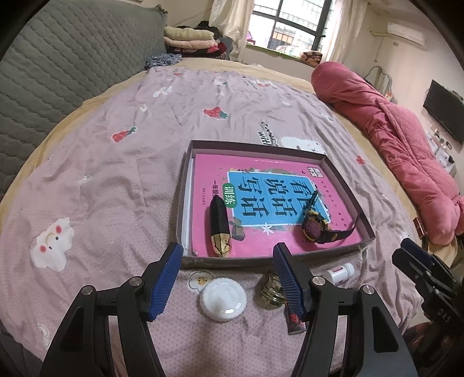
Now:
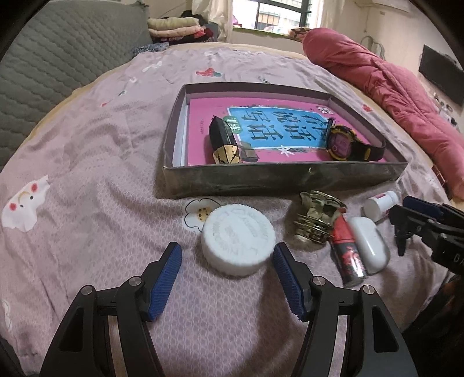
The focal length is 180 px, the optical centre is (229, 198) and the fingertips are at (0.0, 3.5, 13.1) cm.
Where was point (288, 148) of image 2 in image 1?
[270, 227]
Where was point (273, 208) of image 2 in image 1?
[248, 279]
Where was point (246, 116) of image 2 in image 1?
[242, 185]
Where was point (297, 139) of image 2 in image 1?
[280, 215]
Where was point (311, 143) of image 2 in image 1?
[291, 219]
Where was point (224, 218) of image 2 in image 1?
[216, 288]
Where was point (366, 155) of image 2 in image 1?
[333, 238]
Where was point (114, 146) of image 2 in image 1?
[129, 200]
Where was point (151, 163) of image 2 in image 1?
[163, 232]
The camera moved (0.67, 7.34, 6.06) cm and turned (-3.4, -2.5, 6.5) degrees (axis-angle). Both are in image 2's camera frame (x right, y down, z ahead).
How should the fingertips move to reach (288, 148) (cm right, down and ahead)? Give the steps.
In image 1: (270, 227)
Lens distortion: small
With the camera's turn undone = (270, 227) rotated by (3.4, 2.5, -6.5) degrees = (280, 211)
Disparity in y = 211 - 148 = 63 px
Pixels from centre = 211 - 198 = 13 px
Depth = (focal length * move down - pixels from centre * move ahead) / disparity = (180 * 7.34 - 13 * 6.06) / 63 = (1321.2 - 78.78) / 63 = 1242.42 / 63 = 19.7 cm
Right of the camera ~ 7.0 cm
Down from the camera ~ -5.9 cm
From the fingertips = (right, down, depth) - fingertips = (7.0, -5.9, 19.7) - (0.0, 3.5, 13.1) = (7.0, -9.4, 6.6) cm
Between the fingers? no
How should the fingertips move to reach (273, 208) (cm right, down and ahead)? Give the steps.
In image 1: (248, 279)
Lens distortion: too large to triangulate
Estimated depth ~ 14.1 cm
Right of the camera = (x - centre x) * depth / focal length = (273 - 229) * 14.1 / 180 = 3.4 cm
Down from the camera = (y - centre y) * depth / focal length = (208 - 198) * 14.1 / 180 = 0.8 cm
From the fingertips = (right, down, depth) - fingertips = (3.4, 0.8, 14.1) - (0.0, 3.5, 13.1) = (3.4, -2.7, 1.0) cm
Between the fingers? no
